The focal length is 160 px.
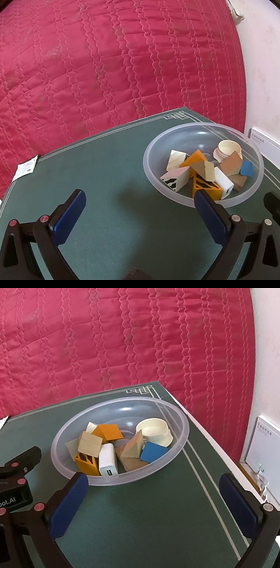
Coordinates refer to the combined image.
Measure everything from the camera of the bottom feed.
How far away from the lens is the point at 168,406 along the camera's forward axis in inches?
11.23

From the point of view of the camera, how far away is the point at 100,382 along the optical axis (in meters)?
0.52

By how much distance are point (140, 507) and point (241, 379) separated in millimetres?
685

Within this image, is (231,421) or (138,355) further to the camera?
(231,421)

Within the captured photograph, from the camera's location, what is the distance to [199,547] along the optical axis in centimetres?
10.8

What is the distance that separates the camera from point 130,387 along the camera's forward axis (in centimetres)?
51.0

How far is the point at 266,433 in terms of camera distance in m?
0.59

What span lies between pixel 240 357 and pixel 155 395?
1.495ft

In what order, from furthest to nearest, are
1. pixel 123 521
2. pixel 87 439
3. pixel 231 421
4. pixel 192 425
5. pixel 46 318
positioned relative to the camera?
1. pixel 231 421
2. pixel 46 318
3. pixel 192 425
4. pixel 87 439
5. pixel 123 521

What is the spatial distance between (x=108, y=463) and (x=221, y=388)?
23.13 inches

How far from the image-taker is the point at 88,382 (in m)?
0.52

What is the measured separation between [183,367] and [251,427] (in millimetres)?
540

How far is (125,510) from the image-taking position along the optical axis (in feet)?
0.52

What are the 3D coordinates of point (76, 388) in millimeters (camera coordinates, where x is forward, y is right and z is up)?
(516, -227, 141)

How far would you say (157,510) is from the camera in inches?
6.07

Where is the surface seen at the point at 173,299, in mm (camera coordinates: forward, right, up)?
(399, 104, 447)

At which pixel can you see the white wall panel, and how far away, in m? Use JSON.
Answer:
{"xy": [279, 459], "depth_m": 0.502}

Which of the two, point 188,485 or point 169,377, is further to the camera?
point 169,377
